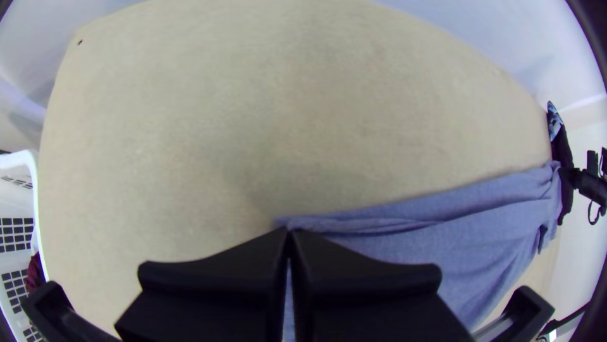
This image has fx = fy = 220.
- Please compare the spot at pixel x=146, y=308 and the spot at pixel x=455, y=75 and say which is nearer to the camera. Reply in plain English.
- Comparing the spot at pixel x=146, y=308 and the spot at pixel x=455, y=75, the smaller distance from the camera belongs to the spot at pixel x=146, y=308.
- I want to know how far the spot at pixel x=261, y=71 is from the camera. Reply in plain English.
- The depth at the spot at pixel x=261, y=71 is 130 mm.
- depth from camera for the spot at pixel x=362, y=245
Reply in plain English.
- The distance between the lens and the spot at pixel x=362, y=245 is 128 mm.
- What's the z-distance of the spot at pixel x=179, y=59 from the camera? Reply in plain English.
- In this image, the depth of the spot at pixel x=179, y=59 is roughly 123 mm.
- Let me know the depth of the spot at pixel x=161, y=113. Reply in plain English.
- Seen from the camera, the spot at pixel x=161, y=113 lies at a depth of 119 mm.
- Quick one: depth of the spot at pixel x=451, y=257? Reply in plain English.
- The spot at pixel x=451, y=257 is at a depth of 136 mm.
